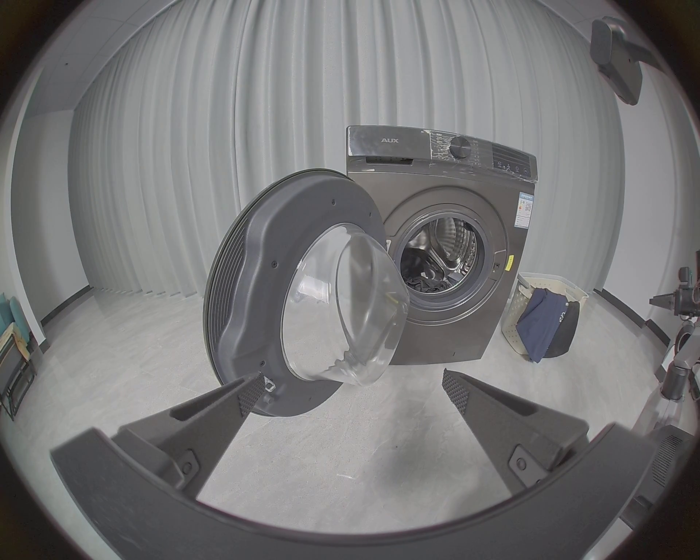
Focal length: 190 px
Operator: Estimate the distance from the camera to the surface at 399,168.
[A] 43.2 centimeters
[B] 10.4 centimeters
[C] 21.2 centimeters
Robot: [A] 43.2 centimeters
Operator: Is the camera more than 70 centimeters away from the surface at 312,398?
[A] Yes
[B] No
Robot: [B] No
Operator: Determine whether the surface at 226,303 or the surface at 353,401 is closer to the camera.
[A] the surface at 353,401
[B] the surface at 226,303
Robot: [B] the surface at 226,303
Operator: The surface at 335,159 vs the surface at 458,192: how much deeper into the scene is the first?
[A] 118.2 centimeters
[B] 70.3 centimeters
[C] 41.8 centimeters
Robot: [C] 41.8 centimeters
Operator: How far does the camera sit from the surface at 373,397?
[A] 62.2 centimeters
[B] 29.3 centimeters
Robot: [A] 62.2 centimeters
